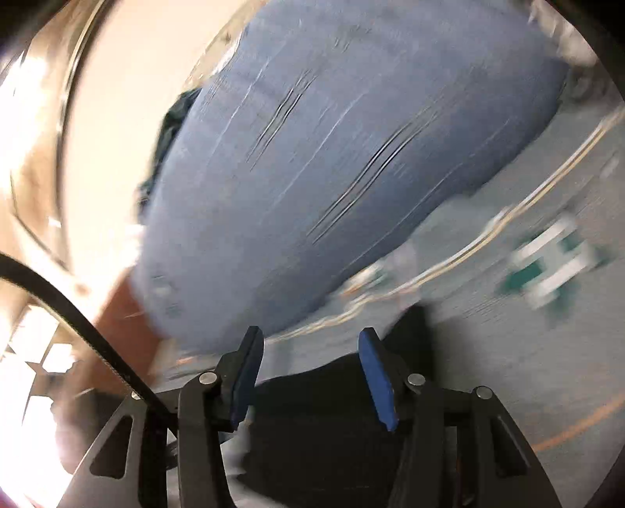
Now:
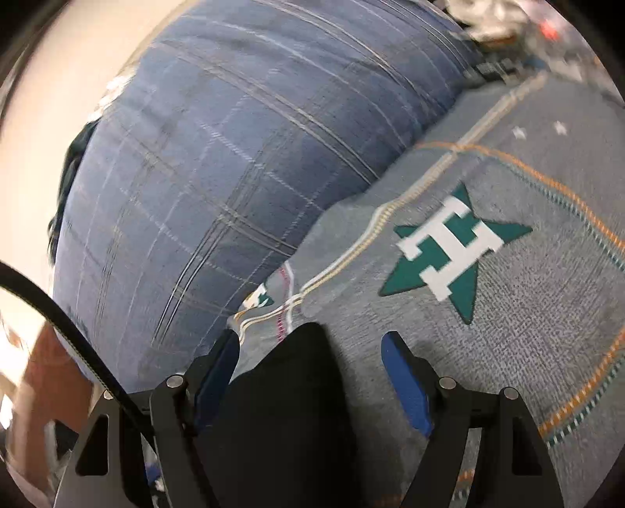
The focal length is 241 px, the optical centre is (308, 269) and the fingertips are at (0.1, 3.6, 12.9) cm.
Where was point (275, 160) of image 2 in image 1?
[401, 151]
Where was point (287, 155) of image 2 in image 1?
[412, 149]
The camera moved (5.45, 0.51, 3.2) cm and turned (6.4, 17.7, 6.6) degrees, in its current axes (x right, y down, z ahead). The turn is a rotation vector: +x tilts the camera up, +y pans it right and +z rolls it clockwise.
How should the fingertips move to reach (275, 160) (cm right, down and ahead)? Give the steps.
In image 1: (401, 151)
Lens distortion: too large to triangulate
Depth by eye ≈ 26.9 cm
Right of the camera ≈ -4.1 cm
Down from the camera ≈ -13.3 cm
Offset = (right, down, depth) - fingertips = (-4.1, -13.3, 26.9) - (0.1, 3.6, 12.9) = (-4.2, -16.9, 14.0) cm
Between the fingers? no
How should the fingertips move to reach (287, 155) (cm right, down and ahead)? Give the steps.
In image 1: (412, 149)
Lens distortion: too large to triangulate
Depth by eye ≈ 26.7 cm
Right of the camera ≈ -2.6 cm
Down from the camera ≈ -13.8 cm
Offset = (right, down, depth) - fingertips = (-2.6, -13.8, 26.7) - (0.1, 3.6, 12.9) = (-2.7, -17.4, 13.8) cm
Between the fingers? no
